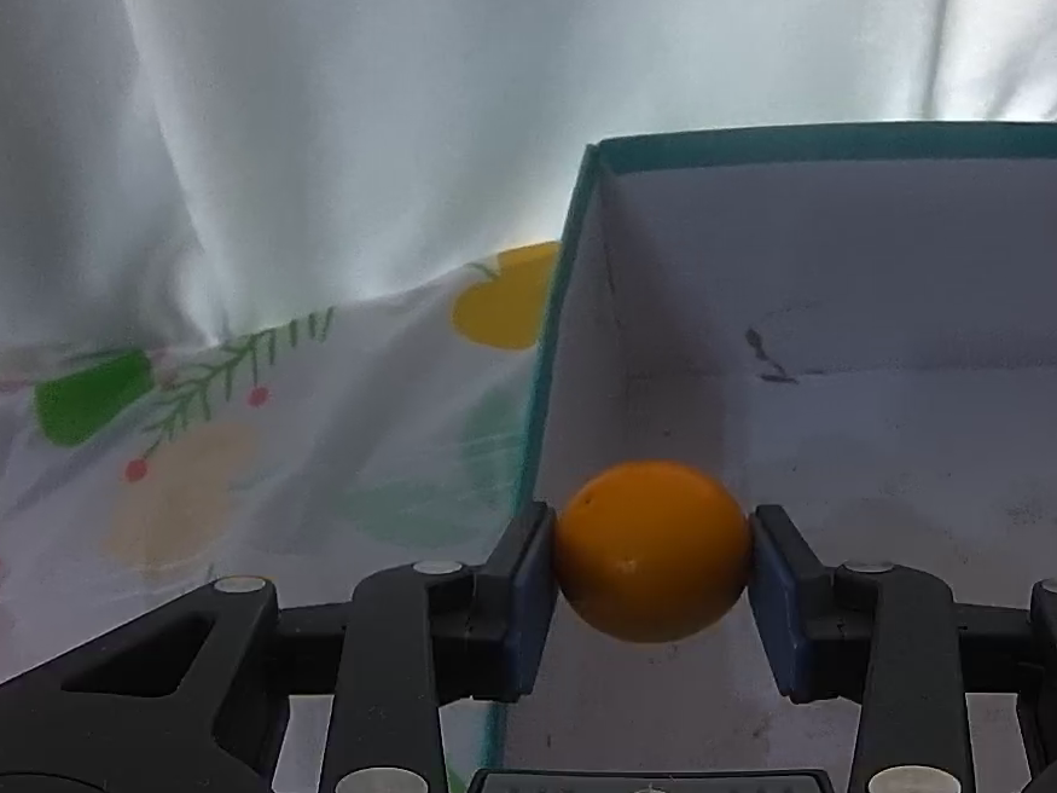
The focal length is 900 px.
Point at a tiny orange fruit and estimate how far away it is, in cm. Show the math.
Location: (654, 544)
Opposite edges: (652, 461), (652, 642)
Apparent span = 642 − 461 = 181 px
True span ≈ 2.8 cm
Distance = focal length × true span ÷ apparent span = 900 × 2.8 ÷ 181 = 13.9 cm
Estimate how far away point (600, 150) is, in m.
0.26
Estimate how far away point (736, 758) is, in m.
0.23
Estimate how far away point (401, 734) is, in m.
0.07
